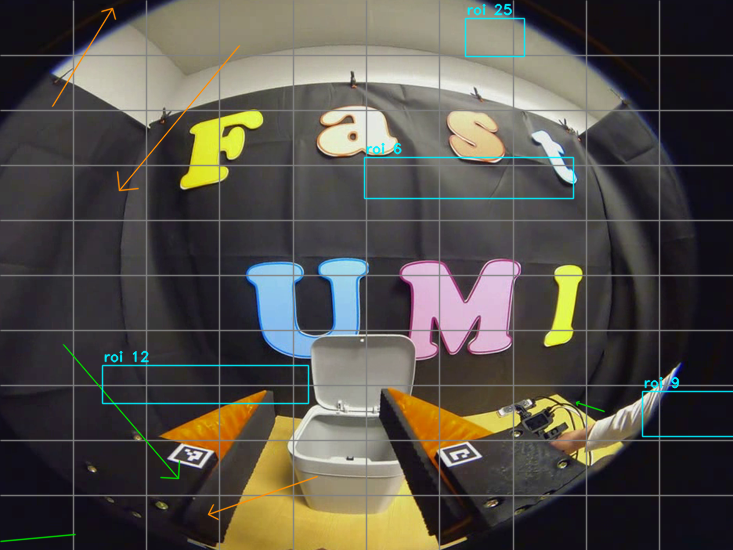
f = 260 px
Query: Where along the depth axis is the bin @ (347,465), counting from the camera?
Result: approximately 271 millimetres
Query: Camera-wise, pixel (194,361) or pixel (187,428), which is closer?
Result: pixel (187,428)
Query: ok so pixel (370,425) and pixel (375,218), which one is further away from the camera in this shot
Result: pixel (375,218)
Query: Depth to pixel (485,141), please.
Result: approximately 650 millimetres
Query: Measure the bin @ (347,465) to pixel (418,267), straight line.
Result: approximately 532 millimetres
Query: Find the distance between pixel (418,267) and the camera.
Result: approximately 649 millimetres
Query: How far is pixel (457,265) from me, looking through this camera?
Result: approximately 650 millimetres
